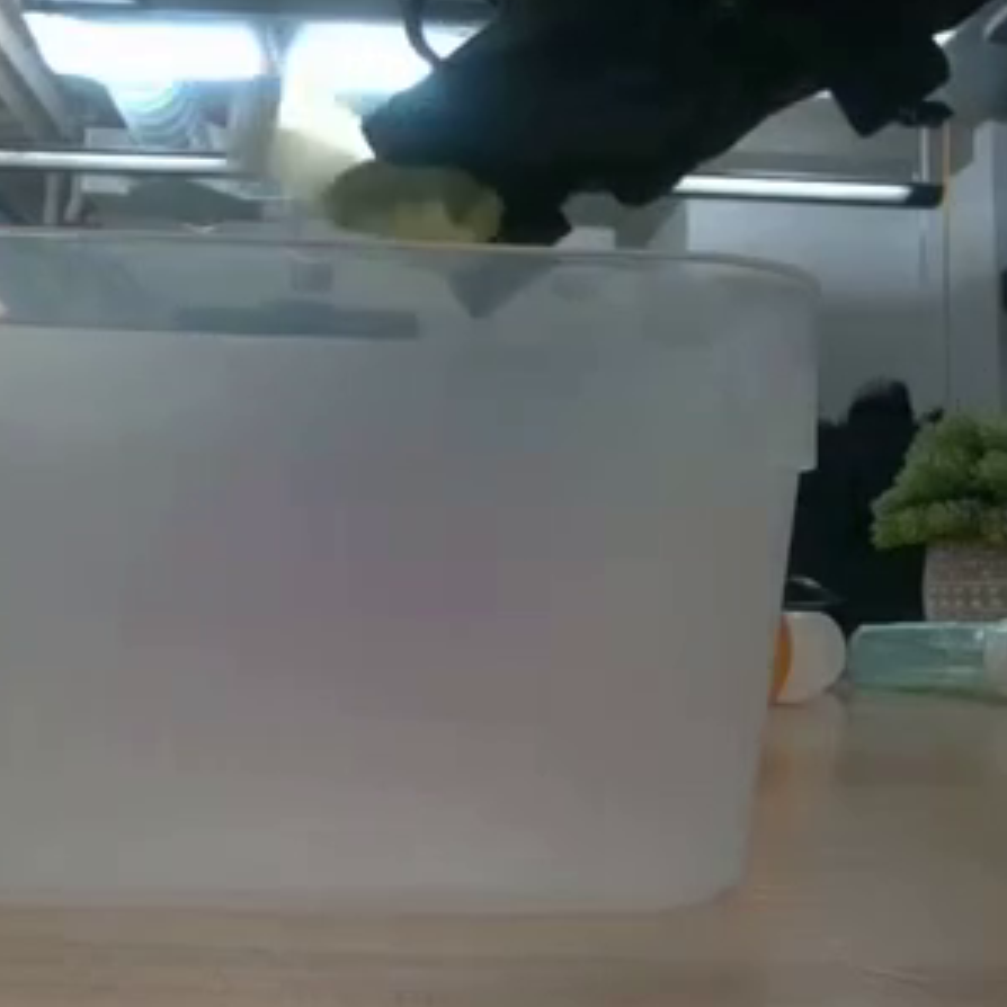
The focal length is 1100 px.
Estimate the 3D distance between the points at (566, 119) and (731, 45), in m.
0.048
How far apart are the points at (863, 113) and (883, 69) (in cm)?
1.6
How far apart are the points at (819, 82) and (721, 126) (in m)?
0.051
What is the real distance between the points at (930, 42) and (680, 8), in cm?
14.6
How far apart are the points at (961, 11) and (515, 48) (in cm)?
20.8
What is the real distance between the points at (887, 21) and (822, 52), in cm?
4.8
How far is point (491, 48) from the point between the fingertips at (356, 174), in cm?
4.3
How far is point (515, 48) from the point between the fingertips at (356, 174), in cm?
4.7
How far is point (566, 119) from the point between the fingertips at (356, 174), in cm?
5.1
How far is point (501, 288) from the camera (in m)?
0.355
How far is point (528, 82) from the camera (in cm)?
25.9
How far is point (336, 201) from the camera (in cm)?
27.7
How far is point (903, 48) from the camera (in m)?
0.353
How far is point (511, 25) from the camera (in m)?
0.260
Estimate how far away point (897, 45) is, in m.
0.354
